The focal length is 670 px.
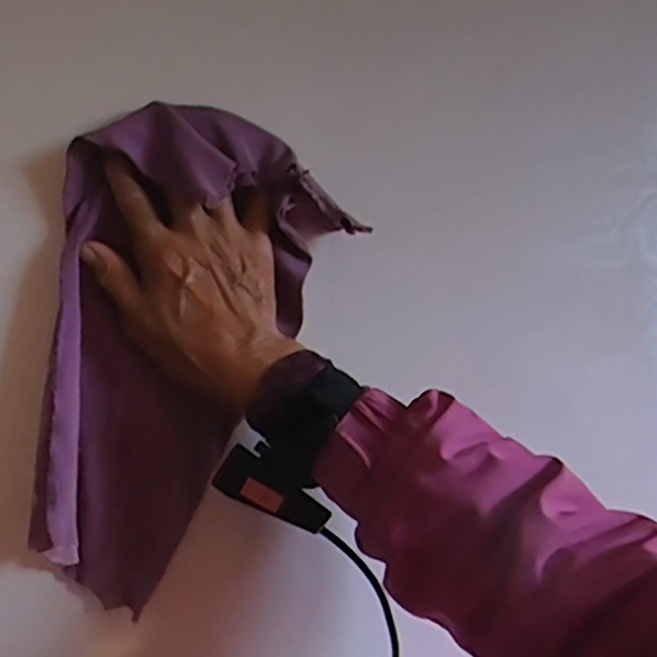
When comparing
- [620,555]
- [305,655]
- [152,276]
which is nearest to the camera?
[620,555]

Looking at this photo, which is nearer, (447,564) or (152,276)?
(447,564)

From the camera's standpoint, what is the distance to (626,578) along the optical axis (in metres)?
0.291

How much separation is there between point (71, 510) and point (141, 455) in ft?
0.186

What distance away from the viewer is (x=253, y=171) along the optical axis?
436 millimetres

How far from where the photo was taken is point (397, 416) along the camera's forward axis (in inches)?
14.50

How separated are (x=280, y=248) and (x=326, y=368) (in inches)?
3.72

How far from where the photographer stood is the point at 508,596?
31.3 centimetres

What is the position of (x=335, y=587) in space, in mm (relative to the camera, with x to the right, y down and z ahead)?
(5, 170, 442)

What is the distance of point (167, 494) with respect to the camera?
43.1 cm

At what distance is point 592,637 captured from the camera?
0.284 metres

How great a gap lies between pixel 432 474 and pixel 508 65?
326mm

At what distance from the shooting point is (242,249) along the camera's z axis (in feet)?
1.403

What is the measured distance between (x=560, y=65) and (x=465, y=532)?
353 millimetres

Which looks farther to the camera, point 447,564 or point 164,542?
point 164,542

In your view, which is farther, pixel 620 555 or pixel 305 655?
pixel 305 655

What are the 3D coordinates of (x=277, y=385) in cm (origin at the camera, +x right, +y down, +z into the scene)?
(-2.9, 3.2, 38.3)

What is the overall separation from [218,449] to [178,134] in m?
0.202

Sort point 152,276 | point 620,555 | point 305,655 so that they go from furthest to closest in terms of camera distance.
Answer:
point 305,655
point 152,276
point 620,555

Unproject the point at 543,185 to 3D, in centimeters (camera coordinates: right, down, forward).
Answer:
(17.9, -11.9, 56.0)

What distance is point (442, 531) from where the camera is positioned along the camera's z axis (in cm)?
33.3

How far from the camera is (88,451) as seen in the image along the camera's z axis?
42.0cm
